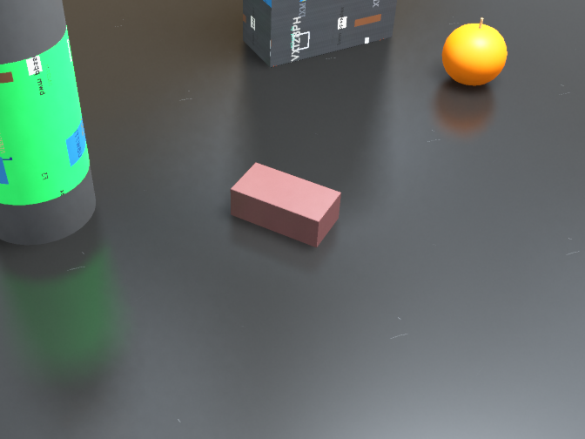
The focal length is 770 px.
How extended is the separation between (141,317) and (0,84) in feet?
0.59

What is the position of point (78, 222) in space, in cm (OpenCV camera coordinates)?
(-16.6, 0.2, 59.2)

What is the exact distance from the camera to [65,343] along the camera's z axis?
51.1 cm

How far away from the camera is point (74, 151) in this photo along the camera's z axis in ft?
1.83

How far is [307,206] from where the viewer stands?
0.58m

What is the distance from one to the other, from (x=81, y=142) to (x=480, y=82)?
1.315ft

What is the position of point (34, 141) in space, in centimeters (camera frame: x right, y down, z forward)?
(-17.8, -5.4, 52.4)

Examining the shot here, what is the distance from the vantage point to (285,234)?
1.965 ft

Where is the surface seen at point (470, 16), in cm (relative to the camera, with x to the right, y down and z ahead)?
(20.8, -23.7, 89.7)

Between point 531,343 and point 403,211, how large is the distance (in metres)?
0.15

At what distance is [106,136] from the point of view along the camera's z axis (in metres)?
0.69

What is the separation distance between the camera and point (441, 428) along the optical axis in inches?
18.66

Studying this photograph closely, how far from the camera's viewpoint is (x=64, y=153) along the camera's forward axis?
54.8 cm

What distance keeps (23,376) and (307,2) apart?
46.1 cm

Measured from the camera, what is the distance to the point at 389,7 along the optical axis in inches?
32.38

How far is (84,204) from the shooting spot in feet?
1.94
